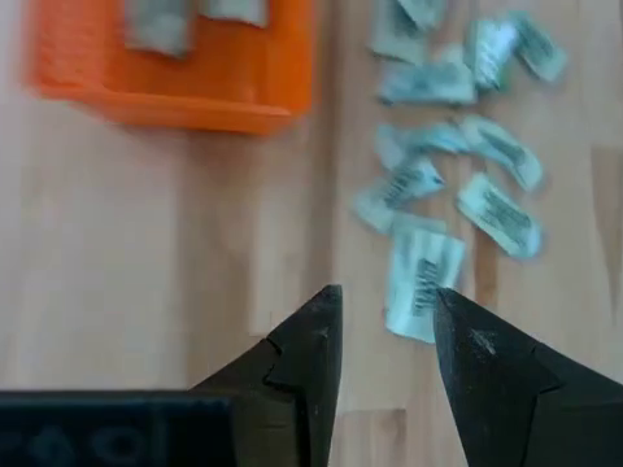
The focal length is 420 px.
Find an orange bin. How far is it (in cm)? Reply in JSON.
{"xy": [236, 88], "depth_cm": 23.4}
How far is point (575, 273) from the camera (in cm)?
27.3
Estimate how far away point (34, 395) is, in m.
0.036
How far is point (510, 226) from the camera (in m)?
0.260
